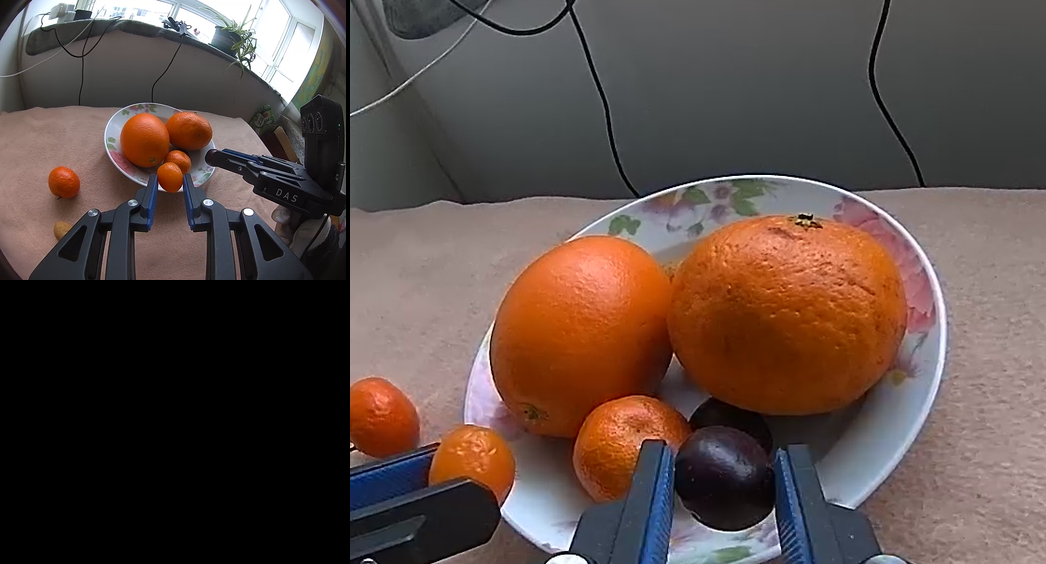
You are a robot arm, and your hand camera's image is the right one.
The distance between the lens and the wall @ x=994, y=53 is 316 mm.
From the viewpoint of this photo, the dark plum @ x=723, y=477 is 117 mm away.
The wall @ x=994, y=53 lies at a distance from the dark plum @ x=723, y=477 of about 333 mm.
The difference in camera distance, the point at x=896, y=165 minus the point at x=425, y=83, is -121 mm.
